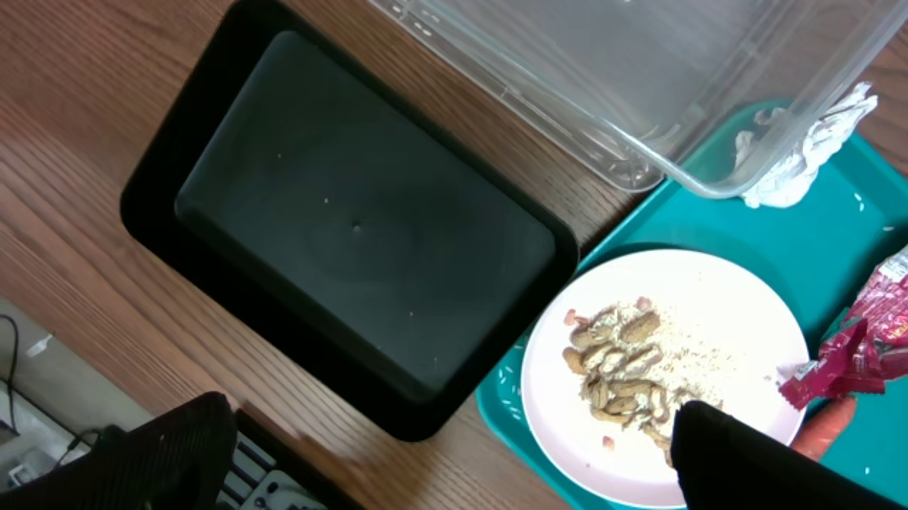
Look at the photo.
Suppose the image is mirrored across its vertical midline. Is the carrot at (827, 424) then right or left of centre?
left

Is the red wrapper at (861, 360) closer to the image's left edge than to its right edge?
no

